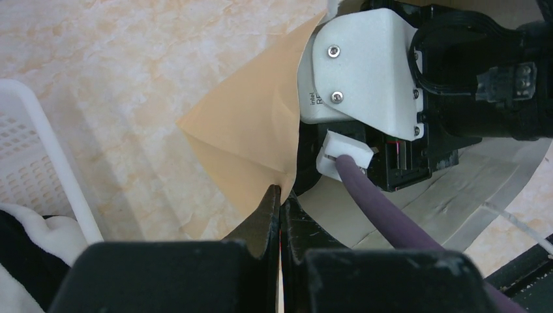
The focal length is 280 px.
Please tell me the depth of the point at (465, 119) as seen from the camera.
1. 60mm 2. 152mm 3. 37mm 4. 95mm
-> 2. 152mm
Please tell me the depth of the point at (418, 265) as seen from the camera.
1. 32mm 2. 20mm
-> 1. 32mm
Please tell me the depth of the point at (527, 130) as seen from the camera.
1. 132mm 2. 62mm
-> 1. 132mm
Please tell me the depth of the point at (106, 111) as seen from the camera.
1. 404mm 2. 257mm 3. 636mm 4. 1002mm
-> 1. 404mm
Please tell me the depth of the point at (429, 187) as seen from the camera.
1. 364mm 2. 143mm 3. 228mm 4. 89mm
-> 3. 228mm
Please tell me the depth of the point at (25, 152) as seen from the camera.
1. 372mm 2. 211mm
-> 1. 372mm
